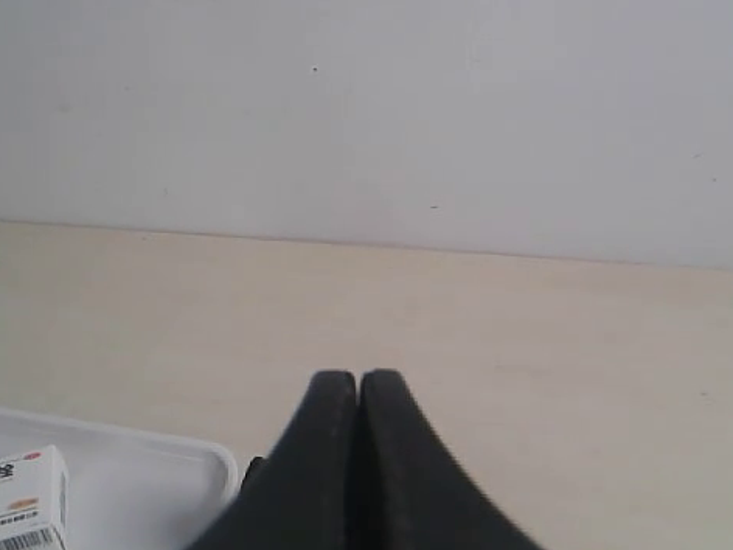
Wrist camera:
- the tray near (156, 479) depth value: 48 centimetres
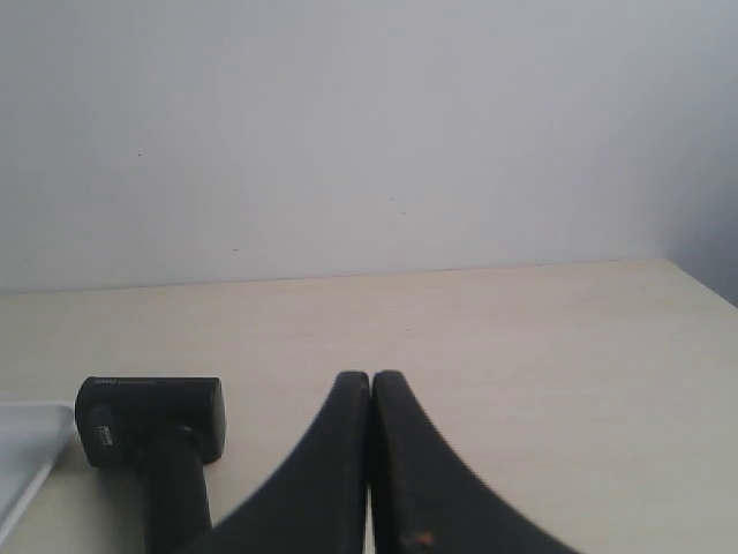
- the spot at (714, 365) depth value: 49 centimetres
